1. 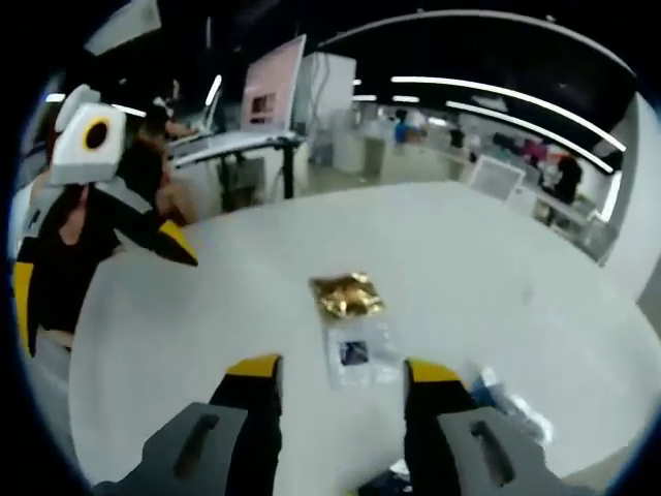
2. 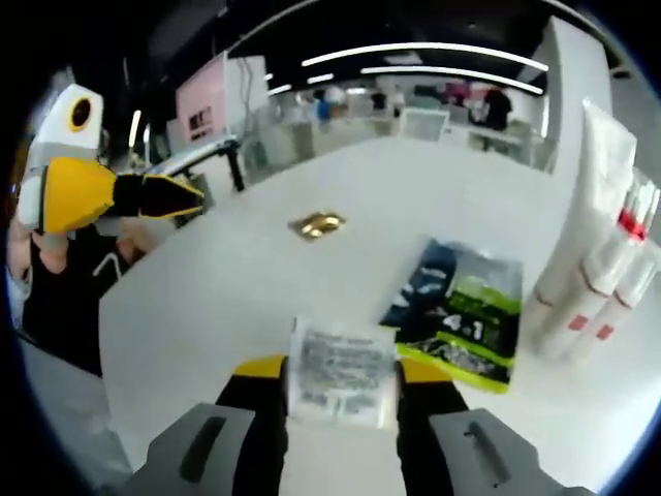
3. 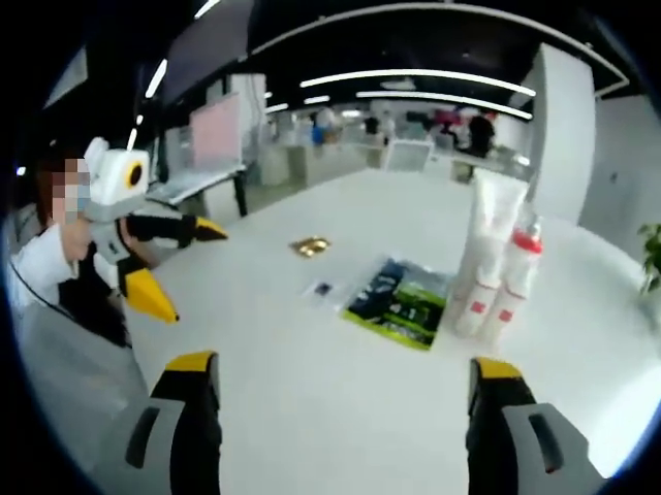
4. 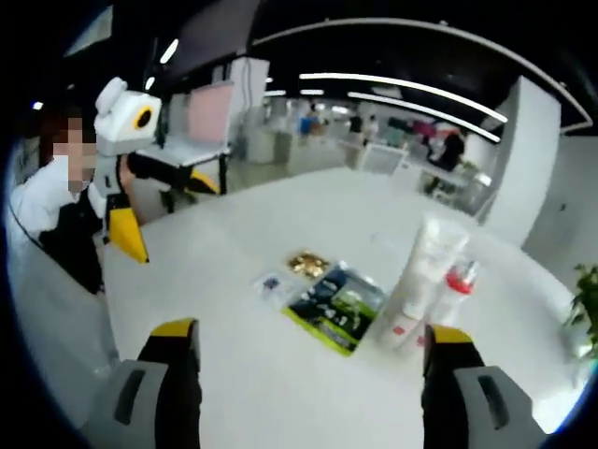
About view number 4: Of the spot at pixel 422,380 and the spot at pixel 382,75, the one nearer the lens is the spot at pixel 422,380.
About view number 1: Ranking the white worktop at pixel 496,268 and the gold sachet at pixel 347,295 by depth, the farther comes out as the white worktop.
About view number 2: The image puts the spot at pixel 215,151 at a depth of 17.0 inches.
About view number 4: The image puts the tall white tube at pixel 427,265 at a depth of 7.6 inches.
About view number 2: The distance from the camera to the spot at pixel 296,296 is 7.9 inches.
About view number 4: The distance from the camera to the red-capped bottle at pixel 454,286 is 7.1 inches.
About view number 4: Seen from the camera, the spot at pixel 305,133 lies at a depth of 107.1 inches.
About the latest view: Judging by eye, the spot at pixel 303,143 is 104.1 inches from the camera.
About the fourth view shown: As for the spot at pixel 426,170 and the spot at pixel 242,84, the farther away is the spot at pixel 242,84.
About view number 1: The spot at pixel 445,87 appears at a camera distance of 120.1 inches.
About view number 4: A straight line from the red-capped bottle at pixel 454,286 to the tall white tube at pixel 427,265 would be 1.8 inches long.
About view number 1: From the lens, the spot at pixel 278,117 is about 16.1 inches away.
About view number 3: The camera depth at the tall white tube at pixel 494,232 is 7.4 inches.
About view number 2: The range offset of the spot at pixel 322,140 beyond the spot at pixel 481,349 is 92.0 inches.
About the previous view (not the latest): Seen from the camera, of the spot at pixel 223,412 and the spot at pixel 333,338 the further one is the spot at pixel 333,338.
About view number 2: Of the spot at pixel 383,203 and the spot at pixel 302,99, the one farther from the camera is the spot at pixel 302,99.
